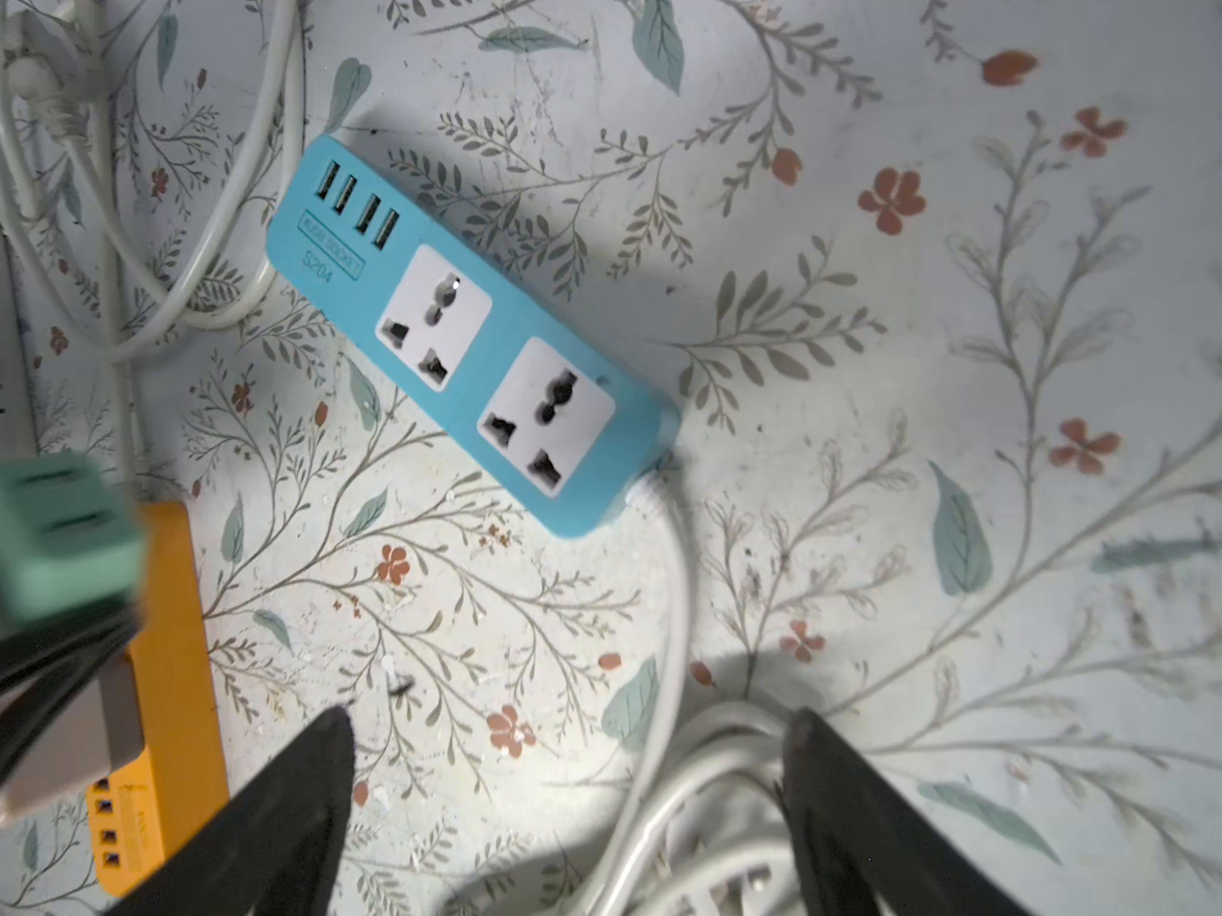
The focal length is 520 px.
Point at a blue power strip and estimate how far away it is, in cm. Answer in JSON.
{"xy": [541, 406], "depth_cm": 15.8}
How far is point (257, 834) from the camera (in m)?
0.068
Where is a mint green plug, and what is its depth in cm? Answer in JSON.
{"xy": [55, 530], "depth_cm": 12.4}
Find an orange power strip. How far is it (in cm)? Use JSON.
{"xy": [164, 794], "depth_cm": 22.7}
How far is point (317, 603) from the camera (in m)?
0.230
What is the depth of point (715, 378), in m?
0.170
